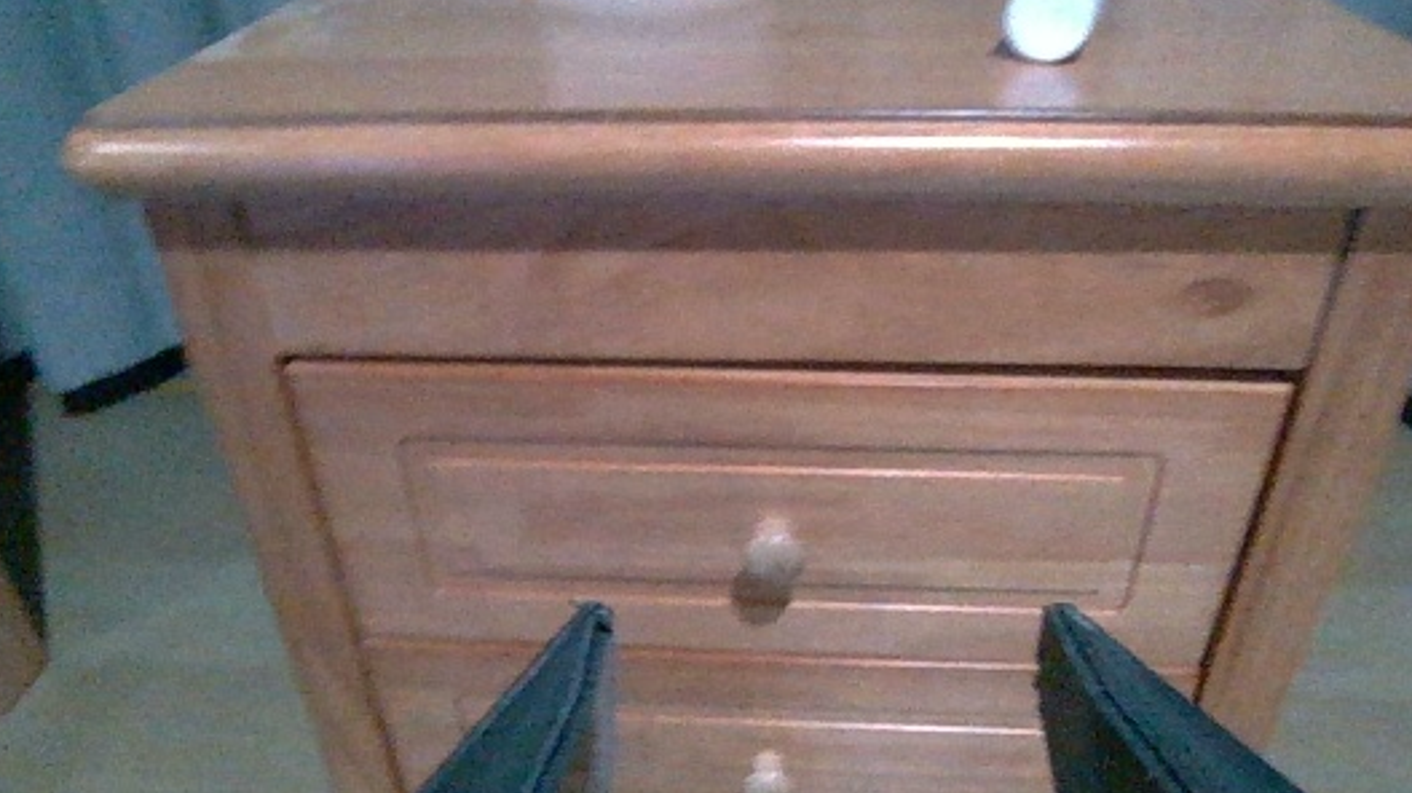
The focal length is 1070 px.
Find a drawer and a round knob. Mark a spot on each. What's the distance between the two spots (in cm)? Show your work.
Drawer: pixel (494, 496), depth ~ 44.7 cm
Round knob: pixel (772, 563), depth ~ 43.8 cm
Gap in the image plane ~ 11.9 cm
Depth gap = 44.7 - 43.8 = 0.9 cm
Distance = sqrt(gap in the image plane**2 + depth gap**2) = sqrt(11.9**2 + 0.9**2) = 11.9 cm
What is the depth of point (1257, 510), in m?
0.426
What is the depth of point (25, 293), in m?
1.081
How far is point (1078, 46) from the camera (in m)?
0.392
